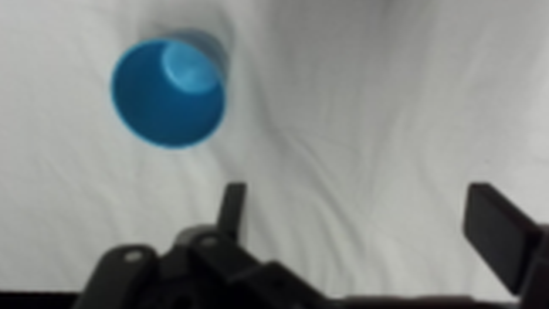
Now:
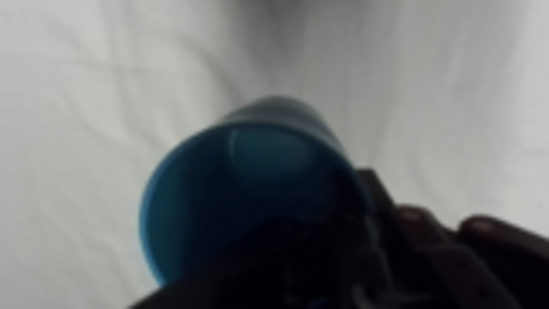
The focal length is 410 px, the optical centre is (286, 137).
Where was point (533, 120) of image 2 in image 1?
[542, 130]
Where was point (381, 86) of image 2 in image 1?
[397, 76]
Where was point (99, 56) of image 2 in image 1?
[116, 6]
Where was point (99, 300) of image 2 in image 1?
[89, 247]
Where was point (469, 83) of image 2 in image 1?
[486, 85]
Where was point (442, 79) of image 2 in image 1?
[459, 77]
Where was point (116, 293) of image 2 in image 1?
[107, 243]
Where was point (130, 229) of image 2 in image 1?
[127, 183]
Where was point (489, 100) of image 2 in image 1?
[503, 104]
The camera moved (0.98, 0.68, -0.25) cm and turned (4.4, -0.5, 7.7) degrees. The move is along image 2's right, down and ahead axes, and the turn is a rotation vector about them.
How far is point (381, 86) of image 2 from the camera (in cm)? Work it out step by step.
Match in image 1: (397, 76)
Lens distortion: small
With the camera's turn undone = (397, 76) rotated by (-4.4, 0.5, -7.7) degrees = (393, 93)
Parallax in x = 393 - 381 = 12 px
Pixels from centre = 393 - 286 = 107 px
Depth = (focal length × move right - pixels from centre × move ahead) / parallax = (410 × 0.98 - 107 × (-0.25)) / 12 = (401.8 - (-26.75)) / 12 = 428.55 / 12 = 35.7 cm
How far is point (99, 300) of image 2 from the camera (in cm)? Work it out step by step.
Match in image 1: (89, 247)
Lens distortion: small
With the camera's turn undone = (89, 247) rotated by (-4.4, 0.5, -7.7) degrees = (107, 307)
Parallax in x = 107 - 99 = 8 px, too small to triangulate
Estimated depth ≈ 43.8 cm
